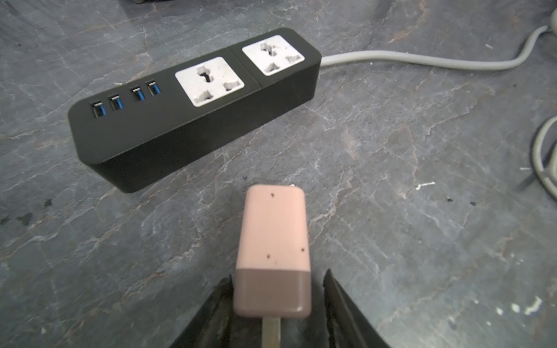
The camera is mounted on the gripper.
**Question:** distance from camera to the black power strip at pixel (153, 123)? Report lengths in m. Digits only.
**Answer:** 0.107

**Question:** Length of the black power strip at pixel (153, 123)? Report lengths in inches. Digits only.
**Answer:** 6.0

